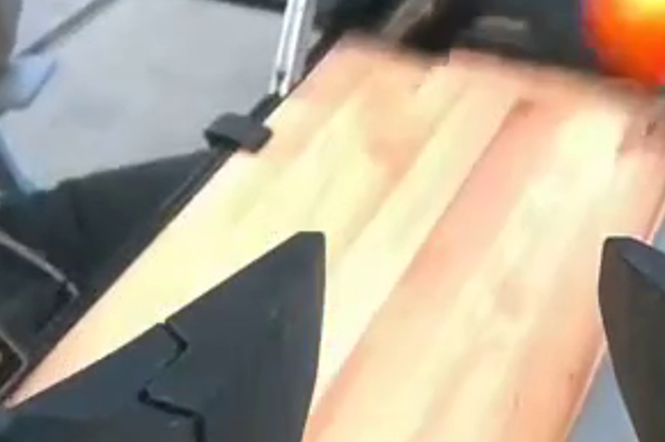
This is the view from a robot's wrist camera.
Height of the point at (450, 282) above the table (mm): 0
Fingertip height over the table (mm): 321
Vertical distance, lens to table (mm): 410
